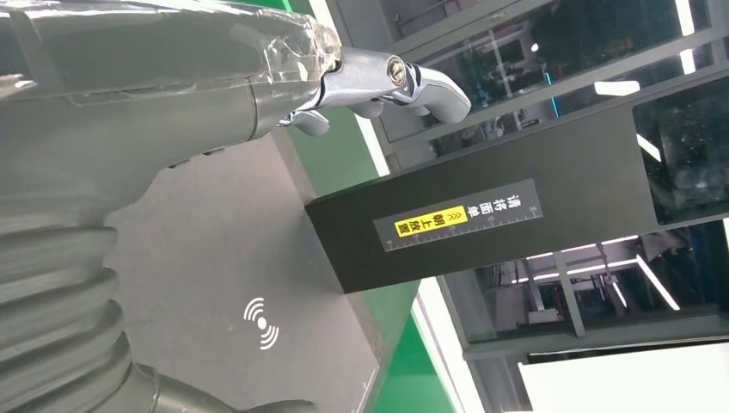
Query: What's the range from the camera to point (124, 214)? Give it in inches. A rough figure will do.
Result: About 12 in
